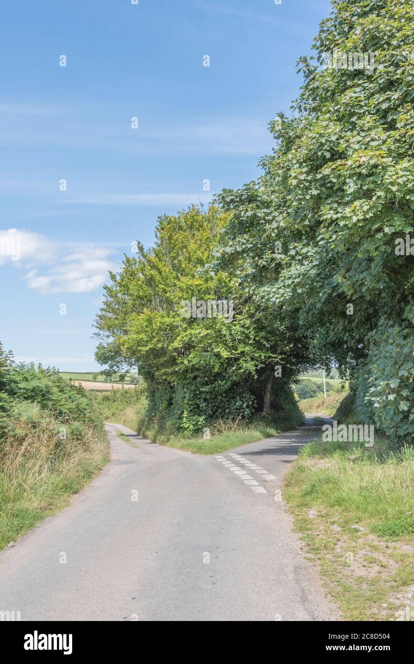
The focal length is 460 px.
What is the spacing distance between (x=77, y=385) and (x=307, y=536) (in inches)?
692

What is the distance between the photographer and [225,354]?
76.7 feet

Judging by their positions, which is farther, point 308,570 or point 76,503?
point 76,503

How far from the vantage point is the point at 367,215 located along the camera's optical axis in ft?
28.6

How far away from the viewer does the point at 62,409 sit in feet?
49.9

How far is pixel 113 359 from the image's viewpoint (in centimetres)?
4738

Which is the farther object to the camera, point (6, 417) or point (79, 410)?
point (79, 410)

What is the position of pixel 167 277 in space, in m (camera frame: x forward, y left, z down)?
(28.30, 2.43, -3.34)

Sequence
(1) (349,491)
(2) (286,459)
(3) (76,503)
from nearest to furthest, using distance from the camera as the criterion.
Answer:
(1) (349,491) < (3) (76,503) < (2) (286,459)

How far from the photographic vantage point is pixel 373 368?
11109mm

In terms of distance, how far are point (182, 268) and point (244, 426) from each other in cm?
1099

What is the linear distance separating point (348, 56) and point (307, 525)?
11.4 meters

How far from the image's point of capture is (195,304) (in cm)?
2561

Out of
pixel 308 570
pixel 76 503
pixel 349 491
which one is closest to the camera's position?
pixel 308 570

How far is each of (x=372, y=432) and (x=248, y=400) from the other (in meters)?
14.3

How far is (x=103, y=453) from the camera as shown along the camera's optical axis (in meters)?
18.7

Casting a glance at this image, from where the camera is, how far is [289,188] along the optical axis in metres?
11.8

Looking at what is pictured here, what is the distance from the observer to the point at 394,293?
12.0 meters

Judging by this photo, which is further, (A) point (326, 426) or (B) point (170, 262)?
(B) point (170, 262)

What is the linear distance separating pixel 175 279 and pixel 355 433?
1630 cm

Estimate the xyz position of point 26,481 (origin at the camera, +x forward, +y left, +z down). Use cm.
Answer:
(1016, 400, 331)

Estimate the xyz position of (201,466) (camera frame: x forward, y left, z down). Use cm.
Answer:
(1609, 18, 472)
